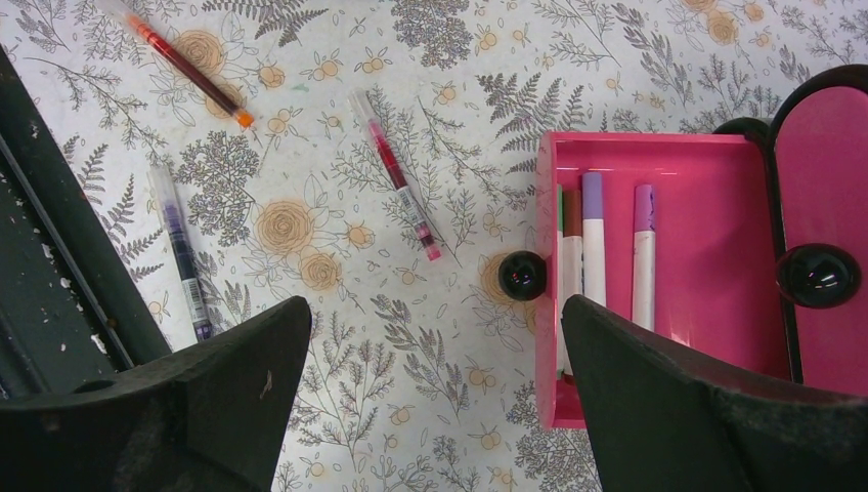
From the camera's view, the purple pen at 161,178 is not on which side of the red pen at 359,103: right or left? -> Right.
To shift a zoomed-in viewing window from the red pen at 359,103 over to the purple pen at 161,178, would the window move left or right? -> Left.
